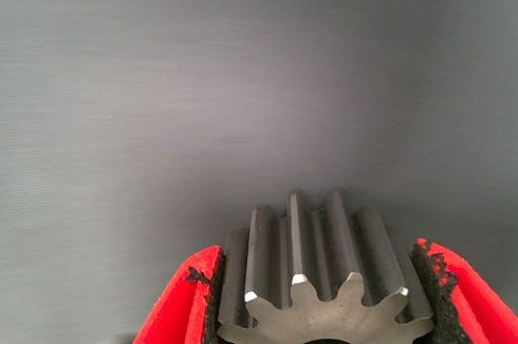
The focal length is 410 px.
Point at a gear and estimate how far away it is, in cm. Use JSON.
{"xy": [326, 309], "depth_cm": 7.5}
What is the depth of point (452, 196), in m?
0.106
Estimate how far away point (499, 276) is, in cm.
11.9
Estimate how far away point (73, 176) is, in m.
0.093
